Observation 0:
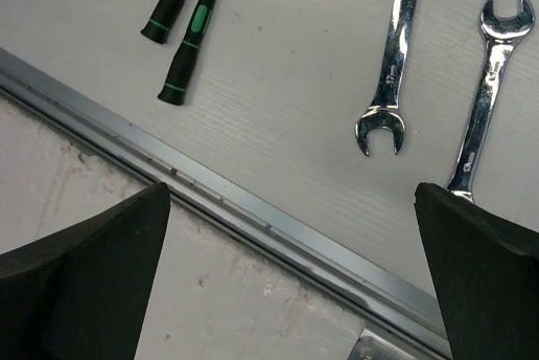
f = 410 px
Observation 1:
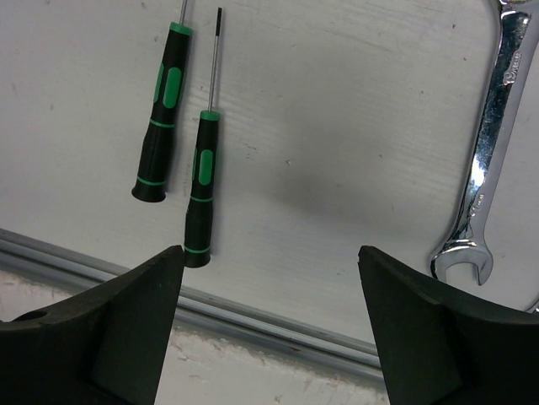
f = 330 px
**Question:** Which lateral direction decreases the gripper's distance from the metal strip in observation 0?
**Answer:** right

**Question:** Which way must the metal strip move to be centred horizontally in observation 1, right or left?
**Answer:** right

